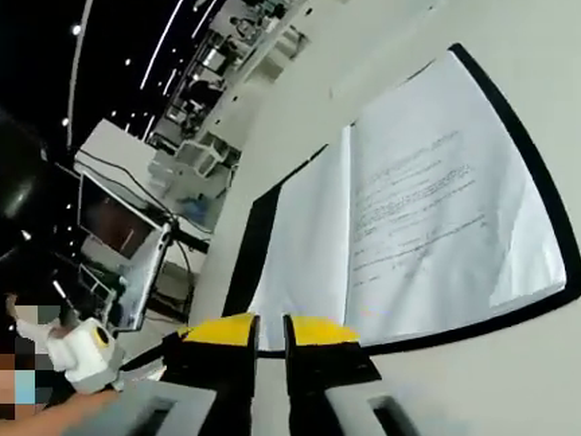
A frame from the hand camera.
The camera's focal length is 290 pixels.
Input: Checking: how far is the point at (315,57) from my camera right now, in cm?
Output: 78.3 cm
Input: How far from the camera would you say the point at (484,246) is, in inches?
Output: 6.4 in
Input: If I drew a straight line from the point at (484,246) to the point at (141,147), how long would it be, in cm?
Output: 490.8 cm
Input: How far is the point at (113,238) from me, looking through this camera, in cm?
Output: 73.8 cm
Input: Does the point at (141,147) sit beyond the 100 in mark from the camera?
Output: Yes
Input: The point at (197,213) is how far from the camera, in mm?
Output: 3804 mm
